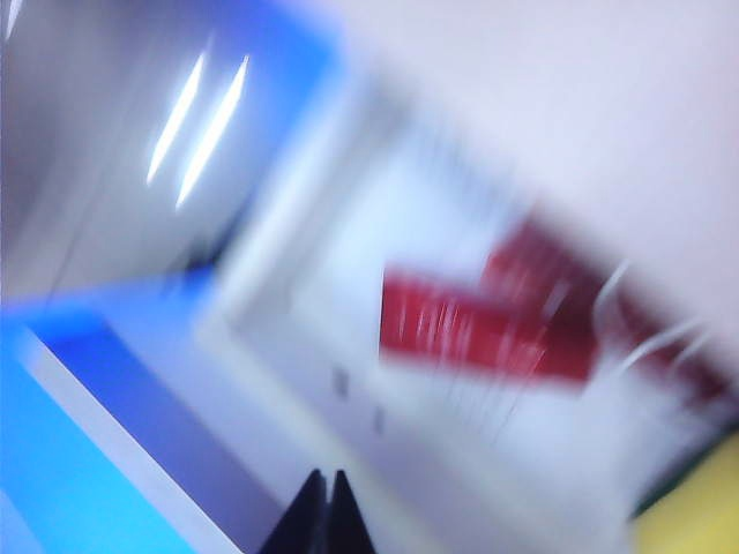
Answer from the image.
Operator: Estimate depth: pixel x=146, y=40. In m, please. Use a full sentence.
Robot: From the viewpoint of this photo, pixel x=146, y=40 is 0.366 m away.
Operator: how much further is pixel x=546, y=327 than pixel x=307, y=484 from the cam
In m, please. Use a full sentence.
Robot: Pixel x=546, y=327 is farther from the camera than pixel x=307, y=484 by 0.189 m.
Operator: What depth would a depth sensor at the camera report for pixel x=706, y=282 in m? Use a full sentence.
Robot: The distance from the camera to pixel x=706, y=282 is 0.119 m.
